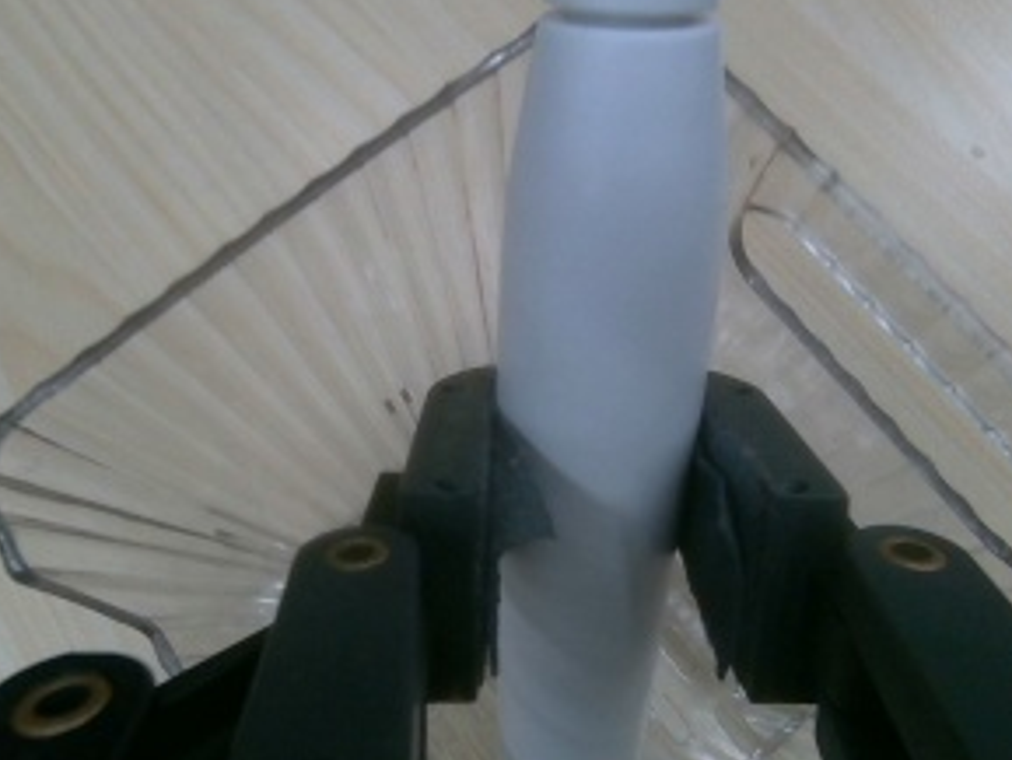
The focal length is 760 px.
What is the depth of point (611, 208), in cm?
7.5
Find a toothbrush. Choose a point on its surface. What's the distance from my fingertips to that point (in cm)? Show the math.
Where the fingertips would meet: pixel (577, 422), depth ~ 11.2 cm
Toothbrush: pixel (614, 229), depth ~ 7.5 cm
Ahead = object depth - fingertip depth = 7.5 - 11.2 = -3.7 cm
Right of the fingertips ~ 0.1 cm
Down from the fingertips ~ -2.1 cm
Distance = sqrt(ahead**2 + right**2 + down**2) = sqrt((-3.7)**2 + 0.1**2 + (-2.1)**2) = 4.3 cm
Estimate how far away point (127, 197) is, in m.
0.21
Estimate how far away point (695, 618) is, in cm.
17.4
